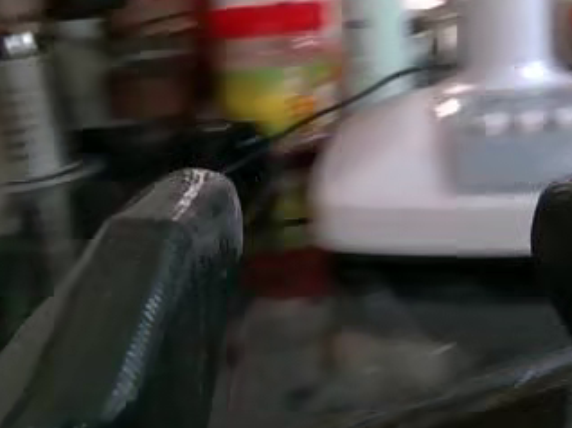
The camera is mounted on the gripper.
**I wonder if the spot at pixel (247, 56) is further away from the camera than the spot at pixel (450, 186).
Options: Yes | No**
Yes

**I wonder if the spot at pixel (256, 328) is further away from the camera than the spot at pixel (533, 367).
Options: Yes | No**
Yes

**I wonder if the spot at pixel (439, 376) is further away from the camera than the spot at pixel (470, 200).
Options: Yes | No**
No

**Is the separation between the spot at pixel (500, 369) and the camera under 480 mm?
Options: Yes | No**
Yes

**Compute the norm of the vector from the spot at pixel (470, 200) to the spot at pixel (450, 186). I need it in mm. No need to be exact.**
13 mm

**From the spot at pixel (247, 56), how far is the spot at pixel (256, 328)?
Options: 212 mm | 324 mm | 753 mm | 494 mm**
324 mm

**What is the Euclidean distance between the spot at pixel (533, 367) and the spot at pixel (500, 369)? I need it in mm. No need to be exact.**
13 mm

